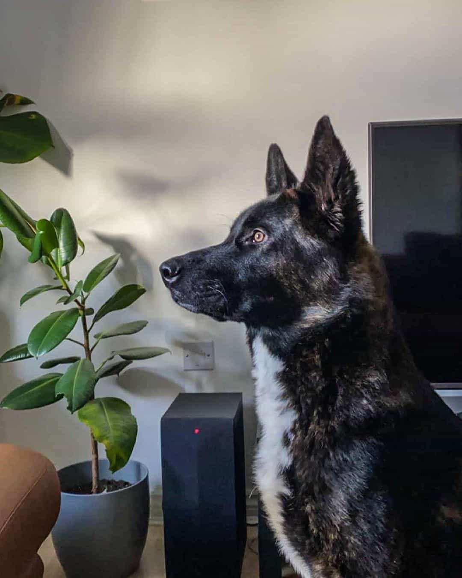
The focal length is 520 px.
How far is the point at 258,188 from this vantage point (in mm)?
1879

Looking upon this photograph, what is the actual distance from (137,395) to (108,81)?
117 cm

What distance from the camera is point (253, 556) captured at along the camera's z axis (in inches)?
69.2

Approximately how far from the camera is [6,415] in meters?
2.03

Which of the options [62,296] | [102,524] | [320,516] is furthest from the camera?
[62,296]

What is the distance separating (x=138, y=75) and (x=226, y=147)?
415 millimetres

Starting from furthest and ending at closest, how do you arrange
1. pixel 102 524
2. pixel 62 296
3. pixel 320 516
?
pixel 62 296, pixel 102 524, pixel 320 516

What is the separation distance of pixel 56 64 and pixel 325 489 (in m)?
1.72

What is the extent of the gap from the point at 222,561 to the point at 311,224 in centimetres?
100

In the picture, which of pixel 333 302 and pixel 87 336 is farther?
pixel 87 336

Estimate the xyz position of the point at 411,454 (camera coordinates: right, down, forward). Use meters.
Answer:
(0.32, 0.29, 0.92)

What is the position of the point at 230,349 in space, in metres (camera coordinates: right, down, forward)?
(0.00, 0.22, 1.93)

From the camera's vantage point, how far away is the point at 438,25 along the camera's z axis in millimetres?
1771

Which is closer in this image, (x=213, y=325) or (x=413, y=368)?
(x=413, y=368)

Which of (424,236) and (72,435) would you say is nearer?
(424,236)

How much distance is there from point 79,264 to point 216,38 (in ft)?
3.13

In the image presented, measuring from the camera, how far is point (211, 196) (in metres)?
1.89

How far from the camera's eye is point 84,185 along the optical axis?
1.93m

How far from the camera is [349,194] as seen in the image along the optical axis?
1.00 metres

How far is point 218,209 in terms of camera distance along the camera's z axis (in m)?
1.89

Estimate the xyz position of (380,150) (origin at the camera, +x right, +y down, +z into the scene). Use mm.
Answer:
(469, -433, 1632)

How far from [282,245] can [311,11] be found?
3.77 feet

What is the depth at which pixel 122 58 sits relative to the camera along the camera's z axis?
188cm
